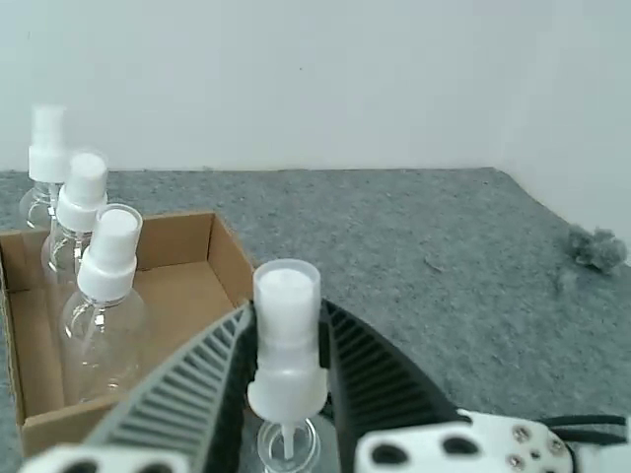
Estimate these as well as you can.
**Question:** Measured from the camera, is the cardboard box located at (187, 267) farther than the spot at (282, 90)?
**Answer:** no

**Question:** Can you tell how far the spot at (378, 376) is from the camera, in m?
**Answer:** 0.097

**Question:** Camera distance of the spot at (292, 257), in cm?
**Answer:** 44.9

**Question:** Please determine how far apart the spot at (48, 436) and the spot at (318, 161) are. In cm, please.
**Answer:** 48.1

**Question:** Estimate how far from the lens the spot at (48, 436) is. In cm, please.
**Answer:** 21.3

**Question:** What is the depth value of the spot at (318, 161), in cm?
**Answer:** 62.7

